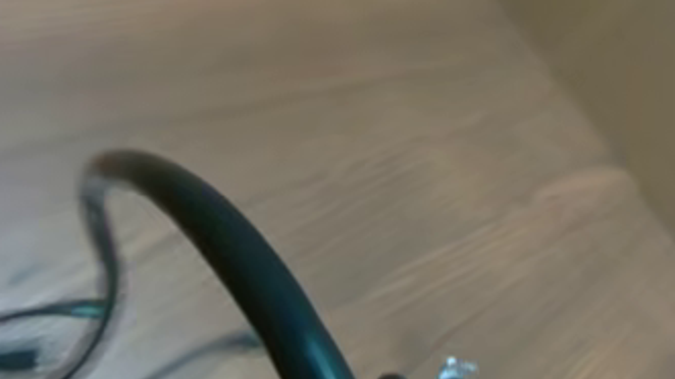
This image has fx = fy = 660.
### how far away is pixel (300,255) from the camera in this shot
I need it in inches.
22.7 in

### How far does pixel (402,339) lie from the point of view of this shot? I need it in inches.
22.9 in

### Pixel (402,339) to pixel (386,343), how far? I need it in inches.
0.7 in

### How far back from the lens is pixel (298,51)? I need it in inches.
28.1 in

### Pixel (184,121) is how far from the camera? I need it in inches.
23.4 in

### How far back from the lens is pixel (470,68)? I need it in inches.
34.0 in

